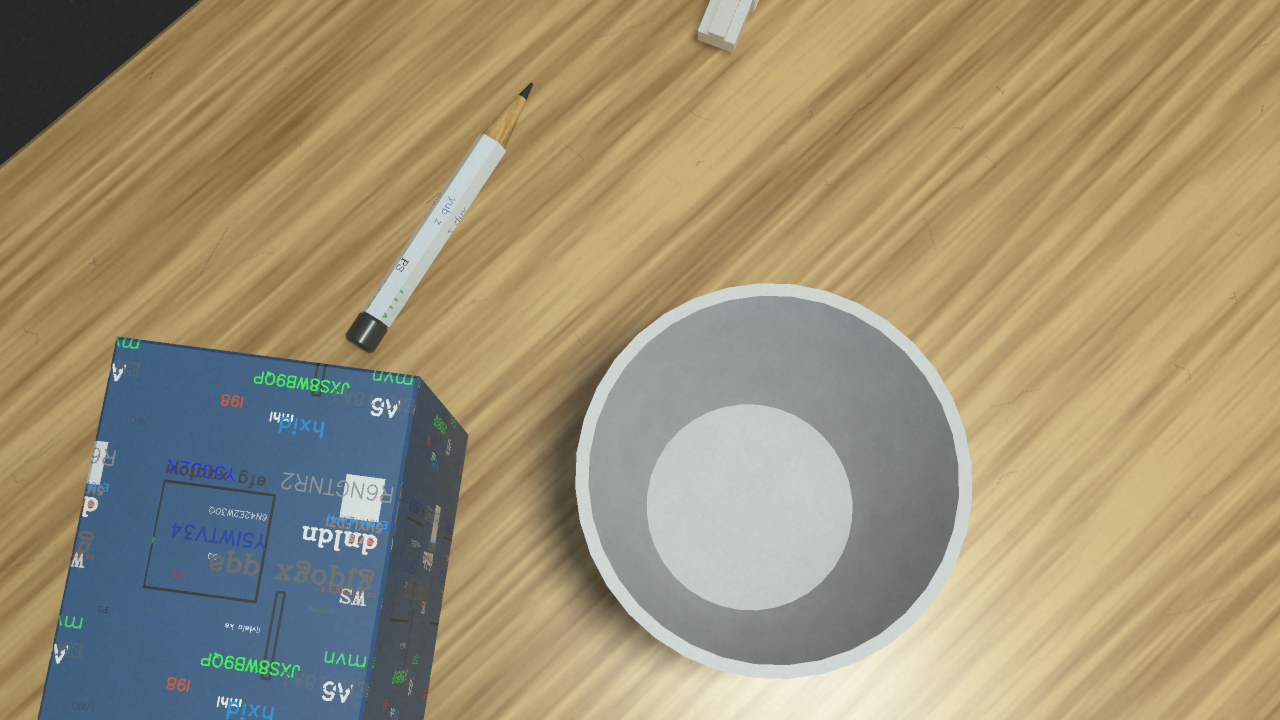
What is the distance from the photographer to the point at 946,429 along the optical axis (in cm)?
33.2

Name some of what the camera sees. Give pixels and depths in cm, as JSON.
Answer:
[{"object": "cup", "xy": [773, 481], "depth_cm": 40.2}]

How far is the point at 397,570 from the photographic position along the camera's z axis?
32.2 centimetres

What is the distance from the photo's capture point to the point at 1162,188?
42.3cm

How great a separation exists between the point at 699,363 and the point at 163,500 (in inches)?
5.28

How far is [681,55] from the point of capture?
431 mm

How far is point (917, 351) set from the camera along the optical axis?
0.333m

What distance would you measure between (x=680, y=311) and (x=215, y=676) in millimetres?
130

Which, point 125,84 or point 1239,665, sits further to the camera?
point 125,84

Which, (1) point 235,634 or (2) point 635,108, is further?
(2) point 635,108

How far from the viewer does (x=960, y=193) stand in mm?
422

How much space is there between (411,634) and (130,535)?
0.075 metres

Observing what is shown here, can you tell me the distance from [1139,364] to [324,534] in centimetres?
23.8

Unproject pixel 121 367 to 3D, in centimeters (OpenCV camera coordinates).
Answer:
(-11.4, 0.2, 31.7)

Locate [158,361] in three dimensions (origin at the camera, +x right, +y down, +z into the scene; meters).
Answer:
(-0.106, 0.000, 0.318)

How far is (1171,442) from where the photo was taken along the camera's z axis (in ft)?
1.339

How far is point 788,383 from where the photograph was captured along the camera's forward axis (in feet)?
1.269

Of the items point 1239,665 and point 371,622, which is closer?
point 371,622
